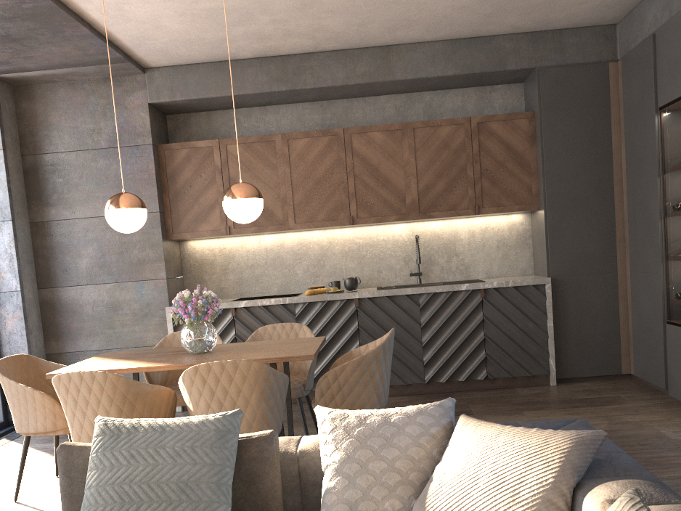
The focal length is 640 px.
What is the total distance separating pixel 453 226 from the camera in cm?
616

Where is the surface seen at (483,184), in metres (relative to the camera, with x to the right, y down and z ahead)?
(1.28, -0.64, 5.80)

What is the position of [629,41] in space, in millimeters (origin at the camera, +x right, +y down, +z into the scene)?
(2358, -1744, 5373)

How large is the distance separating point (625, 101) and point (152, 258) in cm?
429

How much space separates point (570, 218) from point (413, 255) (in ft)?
4.78

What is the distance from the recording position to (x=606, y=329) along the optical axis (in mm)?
5577

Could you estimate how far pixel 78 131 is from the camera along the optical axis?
5.86 meters

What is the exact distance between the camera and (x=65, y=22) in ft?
15.0

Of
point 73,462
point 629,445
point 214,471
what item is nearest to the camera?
point 214,471

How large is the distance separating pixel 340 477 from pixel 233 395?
3.50 ft

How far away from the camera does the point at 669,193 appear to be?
188 inches

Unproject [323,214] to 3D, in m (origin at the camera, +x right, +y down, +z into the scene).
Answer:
(-0.15, -0.37, 5.88)

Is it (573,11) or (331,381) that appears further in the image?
(573,11)

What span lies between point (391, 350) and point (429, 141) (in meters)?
2.75

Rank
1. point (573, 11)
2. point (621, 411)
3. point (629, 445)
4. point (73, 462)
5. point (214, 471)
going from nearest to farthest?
point (214, 471)
point (73, 462)
point (629, 445)
point (621, 411)
point (573, 11)

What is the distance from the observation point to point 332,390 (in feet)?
11.5

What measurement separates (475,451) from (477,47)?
4.49 meters

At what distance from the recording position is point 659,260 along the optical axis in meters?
4.90

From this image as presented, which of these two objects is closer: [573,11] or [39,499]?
[39,499]

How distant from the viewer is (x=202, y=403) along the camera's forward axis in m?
3.01

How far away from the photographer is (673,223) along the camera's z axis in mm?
4723

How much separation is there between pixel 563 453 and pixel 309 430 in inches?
123
